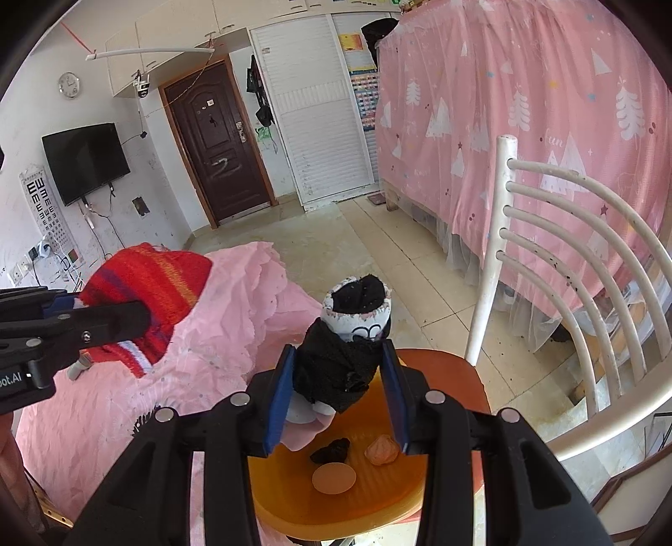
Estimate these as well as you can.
<question>Say the depth of the orange bin at pixel <377, 492>. [inches] Just the number.</question>
<answer>12.5</answer>
<question>Let me know the depth of the surface at <276, 248>. [inches] Just the number.</question>
<answer>81.6</answer>
<question>Does the brown door at pixel <218, 139> appear deeper in the image than the surface at <492, 319>? (yes/no)</question>
<answer>yes</answer>
<question>what is distance of the white chair at pixel <558, 261> to the camera
[inches] Just the number.</question>
<answer>8.7</answer>
